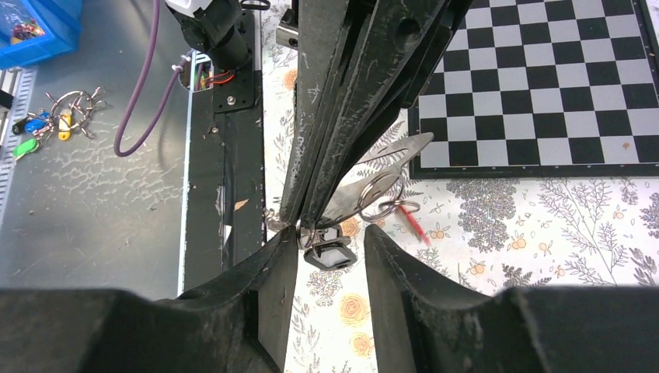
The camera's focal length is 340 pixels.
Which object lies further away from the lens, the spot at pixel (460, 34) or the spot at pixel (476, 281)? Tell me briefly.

The spot at pixel (460, 34).

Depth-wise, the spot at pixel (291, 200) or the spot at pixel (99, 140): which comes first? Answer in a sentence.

I'd say the spot at pixel (291, 200).

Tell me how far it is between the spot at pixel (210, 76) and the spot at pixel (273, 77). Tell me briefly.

~0.112 metres

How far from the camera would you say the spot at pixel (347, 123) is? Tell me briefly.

About 0.119 metres.

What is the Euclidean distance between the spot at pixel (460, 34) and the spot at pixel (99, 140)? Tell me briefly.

Around 0.610 metres.

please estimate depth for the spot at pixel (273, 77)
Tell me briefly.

Depth: 0.549 metres.

